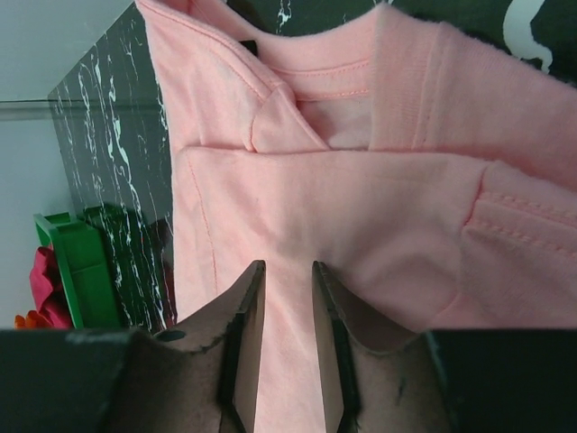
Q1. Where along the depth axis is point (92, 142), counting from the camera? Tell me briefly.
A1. The image puts point (92, 142) at a depth of 16.7 inches.

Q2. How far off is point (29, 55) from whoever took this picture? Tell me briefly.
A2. Looking through the camera, point (29, 55) is about 14.4 inches away.

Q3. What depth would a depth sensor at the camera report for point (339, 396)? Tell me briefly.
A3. Measured from the camera, point (339, 396) is 2.7 inches away.

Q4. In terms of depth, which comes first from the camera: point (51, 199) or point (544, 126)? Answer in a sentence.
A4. Looking at point (51, 199) and point (544, 126), the camera sits closer to point (544, 126).

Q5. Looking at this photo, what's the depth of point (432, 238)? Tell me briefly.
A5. Point (432, 238) appears at a camera distance of 4.1 inches.

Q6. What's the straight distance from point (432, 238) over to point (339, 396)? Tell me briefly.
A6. The estimated distance from point (339, 396) to point (432, 238) is 2.2 inches.

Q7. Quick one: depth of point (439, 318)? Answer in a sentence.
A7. The distance between the camera and point (439, 318) comes out to 4.2 inches.

